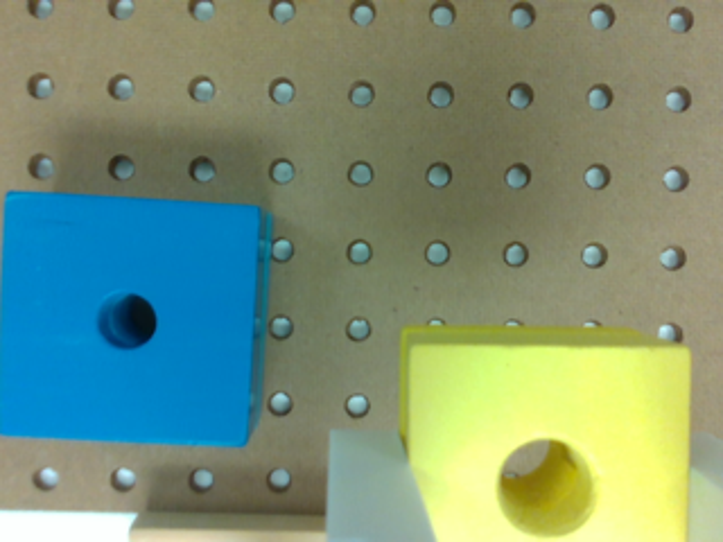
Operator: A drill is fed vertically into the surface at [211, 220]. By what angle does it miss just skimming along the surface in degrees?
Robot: Approximately 87°.
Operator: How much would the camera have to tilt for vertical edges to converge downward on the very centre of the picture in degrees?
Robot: Approximately 2°.
